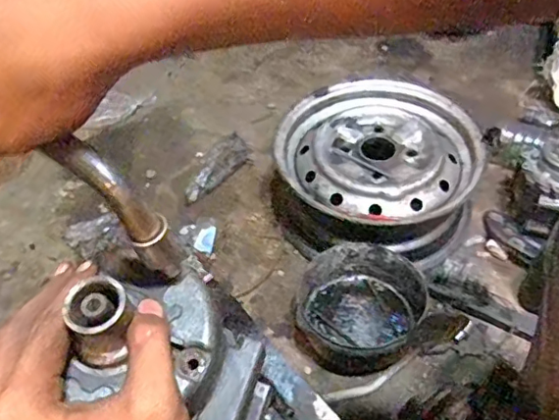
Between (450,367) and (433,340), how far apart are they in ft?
0.15

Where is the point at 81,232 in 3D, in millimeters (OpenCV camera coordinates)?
(-350, 39, 999)

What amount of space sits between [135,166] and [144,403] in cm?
89.9

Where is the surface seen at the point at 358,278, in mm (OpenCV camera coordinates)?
(129, 111, 923)

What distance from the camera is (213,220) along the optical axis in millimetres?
1029

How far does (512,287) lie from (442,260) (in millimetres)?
116

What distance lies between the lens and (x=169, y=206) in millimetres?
1037

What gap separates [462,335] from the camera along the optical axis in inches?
34.24

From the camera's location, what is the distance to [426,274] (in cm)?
89.6

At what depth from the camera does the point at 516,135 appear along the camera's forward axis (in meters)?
1.07

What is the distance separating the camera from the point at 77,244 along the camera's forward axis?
983 mm

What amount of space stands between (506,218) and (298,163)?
387 mm

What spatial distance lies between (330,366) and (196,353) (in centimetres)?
59.2

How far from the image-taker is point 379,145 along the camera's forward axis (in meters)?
0.96

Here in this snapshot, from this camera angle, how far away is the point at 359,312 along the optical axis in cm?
88.9

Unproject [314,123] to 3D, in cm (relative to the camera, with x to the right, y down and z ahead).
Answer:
(6.3, -15.6, 101.5)

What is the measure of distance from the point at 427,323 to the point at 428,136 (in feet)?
1.04

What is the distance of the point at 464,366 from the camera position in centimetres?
84.0

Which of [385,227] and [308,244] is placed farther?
[308,244]

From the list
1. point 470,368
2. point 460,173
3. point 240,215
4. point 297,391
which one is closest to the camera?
point 297,391

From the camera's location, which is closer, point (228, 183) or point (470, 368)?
point (470, 368)

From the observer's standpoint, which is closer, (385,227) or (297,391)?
(297,391)

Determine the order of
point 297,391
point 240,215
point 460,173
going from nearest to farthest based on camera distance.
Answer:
point 297,391, point 460,173, point 240,215
